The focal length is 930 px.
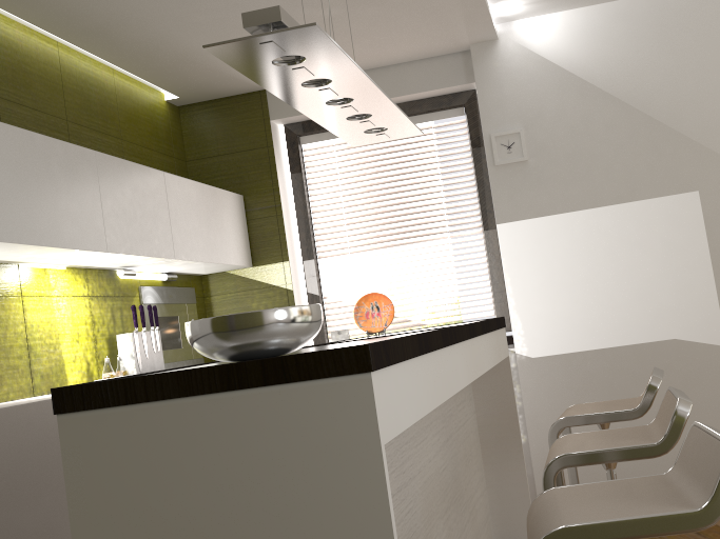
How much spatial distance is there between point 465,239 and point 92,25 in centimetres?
239

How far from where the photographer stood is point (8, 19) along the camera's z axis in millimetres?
4109

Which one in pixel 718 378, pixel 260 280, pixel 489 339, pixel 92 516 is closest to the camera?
pixel 92 516

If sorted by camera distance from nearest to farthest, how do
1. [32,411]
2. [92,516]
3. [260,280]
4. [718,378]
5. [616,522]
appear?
[616,522] < [92,516] < [32,411] < [718,378] < [260,280]

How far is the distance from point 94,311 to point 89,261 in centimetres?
35

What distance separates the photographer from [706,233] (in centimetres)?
489

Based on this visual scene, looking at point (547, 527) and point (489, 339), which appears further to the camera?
point (489, 339)

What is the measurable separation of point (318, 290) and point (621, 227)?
1829mm

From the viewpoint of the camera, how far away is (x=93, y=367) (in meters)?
4.33

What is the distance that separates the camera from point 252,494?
181 cm

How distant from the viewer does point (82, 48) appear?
14.8 ft

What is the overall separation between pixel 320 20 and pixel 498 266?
1783mm

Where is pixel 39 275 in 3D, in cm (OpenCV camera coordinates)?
(-135, 2, 403)

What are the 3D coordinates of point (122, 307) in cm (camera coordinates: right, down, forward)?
(-117, 19, 469)

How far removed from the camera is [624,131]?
16.4 ft

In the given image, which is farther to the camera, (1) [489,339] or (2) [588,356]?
(2) [588,356]

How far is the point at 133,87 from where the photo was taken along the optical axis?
17.0ft

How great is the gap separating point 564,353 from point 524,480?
827 mm

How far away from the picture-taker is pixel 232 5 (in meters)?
4.18

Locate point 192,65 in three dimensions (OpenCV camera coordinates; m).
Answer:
(-0.88, -1.07, 4.97)

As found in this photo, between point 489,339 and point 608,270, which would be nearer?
point 489,339

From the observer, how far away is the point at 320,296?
5.67 m

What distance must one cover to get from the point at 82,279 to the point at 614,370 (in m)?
2.75
